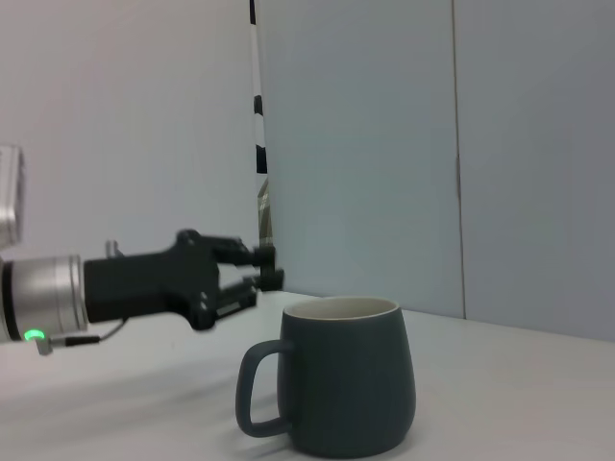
How much distance separates the camera from the point at 449,198? Answer in inches.
~28.8 inches
Find the distance between the point at 260,93 and the camera. Answer in inches.
~39.5 inches
Who is nearer to the camera, the point at 167,422 or the point at 211,63?
the point at 167,422
Distance of the point at 350,47 from the lens? Answer in inches.
~32.7 inches
Not the pixel distance, the real one: how far is the point at 167,422 from the point at 211,63? Answer in inches.
~25.7 inches
Depth to the point at 42,405, please. Answer in inches.
~19.3 inches
